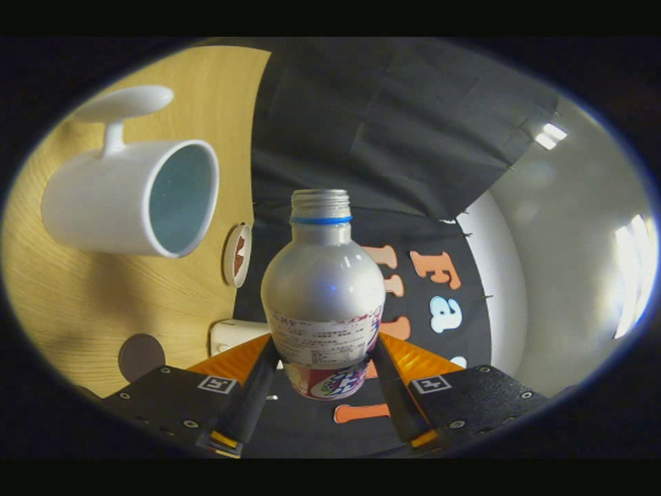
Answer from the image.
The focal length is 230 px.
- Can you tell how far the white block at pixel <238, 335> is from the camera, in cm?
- 43.9 cm
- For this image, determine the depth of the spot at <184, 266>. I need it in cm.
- 26.5 cm
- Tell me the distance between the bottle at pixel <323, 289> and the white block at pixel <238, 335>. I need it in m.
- 0.451 m
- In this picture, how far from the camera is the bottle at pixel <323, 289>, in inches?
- 3.6 in
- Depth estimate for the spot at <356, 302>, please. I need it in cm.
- 9.4 cm
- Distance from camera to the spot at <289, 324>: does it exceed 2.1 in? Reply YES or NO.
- YES
